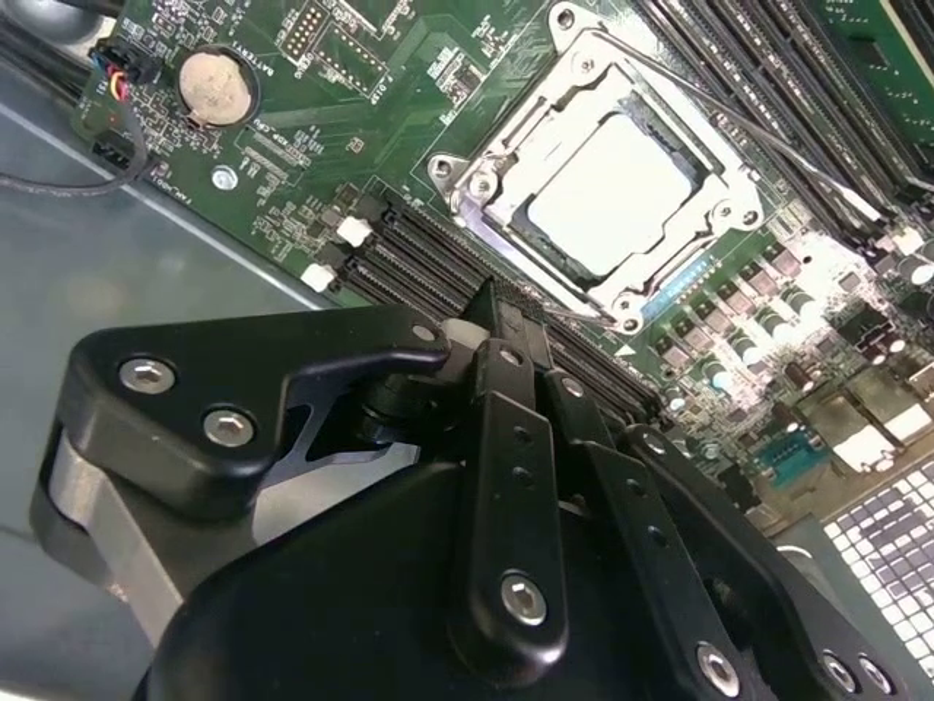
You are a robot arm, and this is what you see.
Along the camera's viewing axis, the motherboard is 0.175 m out.
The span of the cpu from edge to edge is 0.044 m.
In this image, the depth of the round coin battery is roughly 0.166 m.
